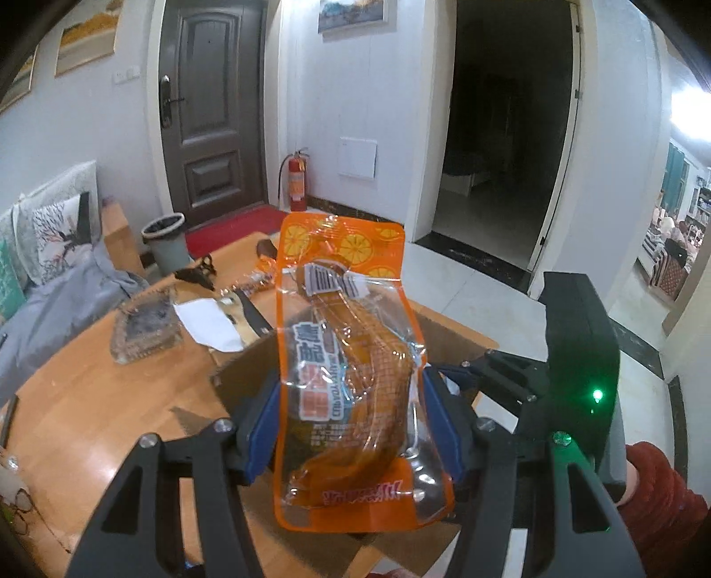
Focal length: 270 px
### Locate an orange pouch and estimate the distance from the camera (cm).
<351, 378>, 12 cm

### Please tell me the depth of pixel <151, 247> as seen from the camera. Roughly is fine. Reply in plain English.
The z-distance from the camera to pixel <151, 247> is 116 cm.

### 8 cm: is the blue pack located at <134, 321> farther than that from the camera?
I'd need a view that shows the blue pack, and this one doesn't.

